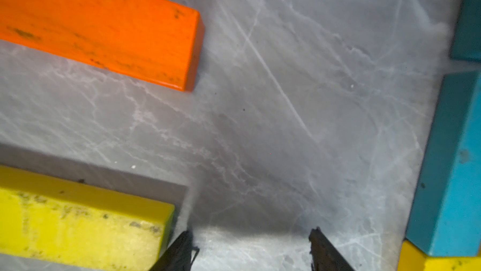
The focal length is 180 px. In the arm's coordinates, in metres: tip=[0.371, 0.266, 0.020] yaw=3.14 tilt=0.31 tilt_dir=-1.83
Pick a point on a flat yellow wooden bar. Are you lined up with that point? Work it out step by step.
Flat yellow wooden bar: pixel (83, 223)
Where the gripper would land: (251, 230)
Offset right in the image ≈ -0.075 m
Offset up in the image ≈ 0.018 m
Image right, in the arm's axes = (cos(yaw), sin(yaw)) = (cos(3.14), sin(3.14)) = (-1.000, 0.002)
Image up, in the arm's axes = (-sin(yaw), cos(yaw)) = (-0.002, -1.000)
Move = offset right × image right + offset up × image up = -0.075 × (-1.000, 0.002) + 0.018 × (-0.002, -1.000) = (0.075, -0.018) m
Goal = tip + move = (0.371, 0.266) + (0.075, -0.018) = (0.446, 0.248) m
Distance to move = √(0.075² + (-0.018)²) = 0.077 m
Lined up (within 0.02 m)? 0.077 ≥ 0.02, so no
